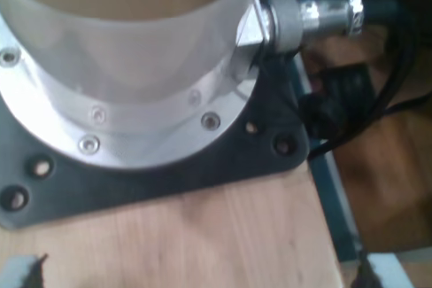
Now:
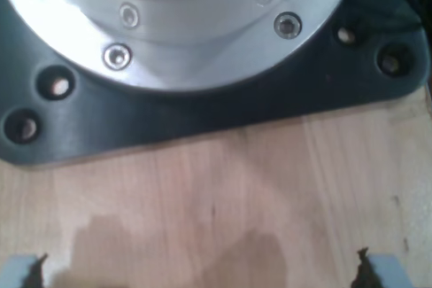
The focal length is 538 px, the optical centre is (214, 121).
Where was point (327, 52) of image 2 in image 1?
[238, 139]
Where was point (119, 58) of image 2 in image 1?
[90, 146]
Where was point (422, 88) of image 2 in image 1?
[304, 162]
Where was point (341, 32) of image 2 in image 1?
[248, 125]
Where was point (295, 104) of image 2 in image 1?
[217, 176]
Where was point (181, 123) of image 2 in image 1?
[136, 192]
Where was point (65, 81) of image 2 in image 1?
[46, 164]
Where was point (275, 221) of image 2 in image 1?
[206, 263]
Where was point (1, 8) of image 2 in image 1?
out of view
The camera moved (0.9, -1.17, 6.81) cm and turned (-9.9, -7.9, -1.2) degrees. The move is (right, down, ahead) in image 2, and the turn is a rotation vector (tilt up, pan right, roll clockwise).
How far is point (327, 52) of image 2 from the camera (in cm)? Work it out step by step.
Match in image 1: (238, 139)
Lens distortion: small
Corrected for the turn = (238, 139) rotated by (9.9, 7.9, 1.2) degrees = (315, 46)
Disparity in x = 315 - 327 = -12 px
Pixels from centre = 315 - 214 = 101 px
Depth = (focal length × move right - pixels from centre × move ahead) / disparity = (538 × 0.9 - 101 × 6.81) / (-12) = (484.2 - 687.81) / (-12) = -203.61 / (-12) = 17.0 cm
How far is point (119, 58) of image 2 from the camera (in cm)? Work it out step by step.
Match in image 1: (90, 146)
Lens distortion: small
Corrected for the turn = (90, 146) rotated by (9.9, 7.9, 1.2) degrees = (166, 51)
Disparity in x = 166 - 119 = 47 px
Pixels from centre = 166 - 214 = -48 px
Depth = (focal length × move right - pixels from centre × move ahead) / disparity = (538 × 0.9 - (-48) × 6.81) / 47 = (484.2 - (-326.88)) / 47 = 811.08 / 47 = 17.3 cm
